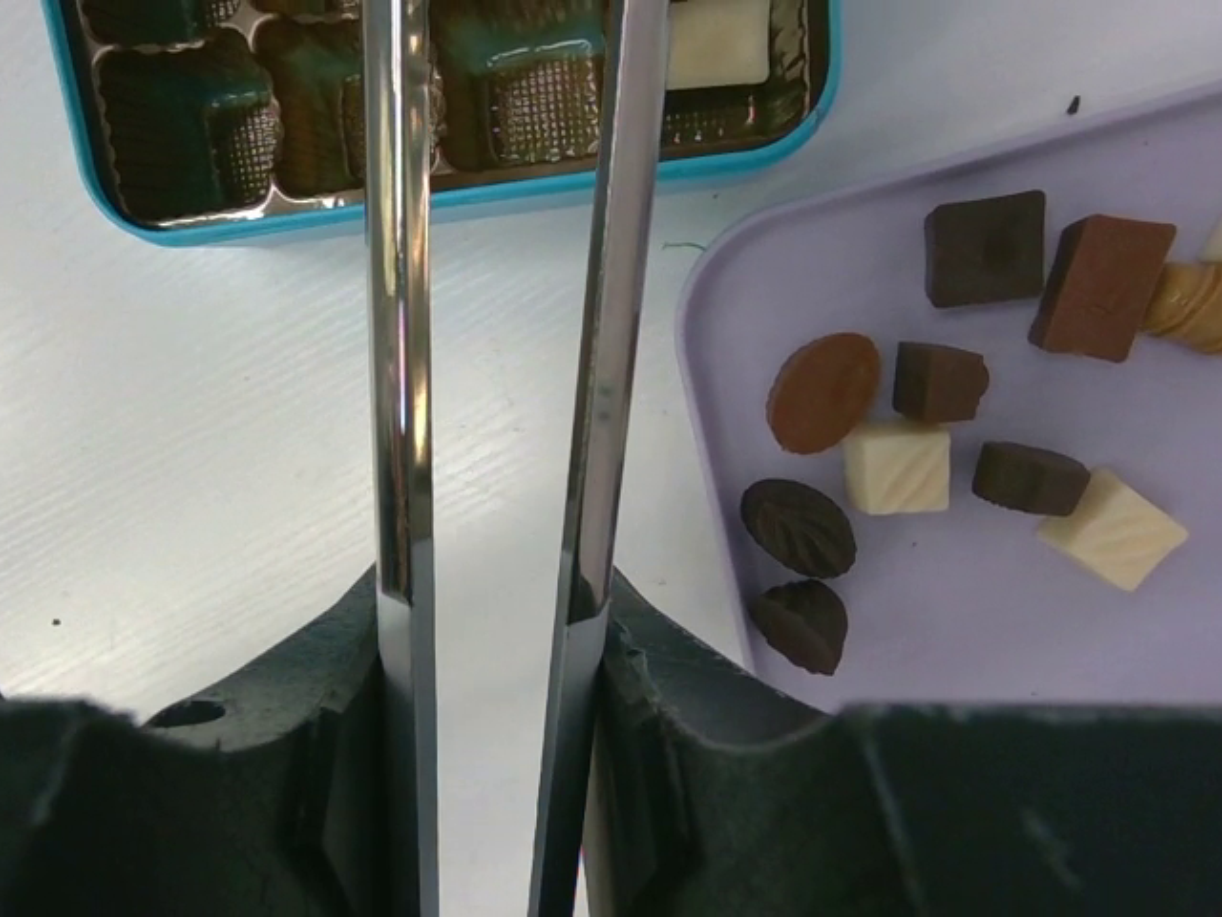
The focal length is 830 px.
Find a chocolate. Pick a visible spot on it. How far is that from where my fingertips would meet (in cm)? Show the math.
Where the fingertips would meet: at (491, 555), depth ≈ 15.0 cm
Chocolate: at (793, 516), depth ≈ 24.0 cm
Ahead = object depth - fingertip depth = 24.0 - 15.0 = 9.0 cm
Right of the fingertips ≈ 8.7 cm
Down from the fingertips ≈ -0.1 cm
Distance = √(ahead² + right² + down²) = √(9.0² + 8.7² + (-0.1)²) = 12.5 cm
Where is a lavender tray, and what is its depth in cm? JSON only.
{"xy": [984, 621], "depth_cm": 25.4}
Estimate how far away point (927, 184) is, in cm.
22.5
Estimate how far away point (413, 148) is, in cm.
7.9
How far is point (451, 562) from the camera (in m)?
0.279
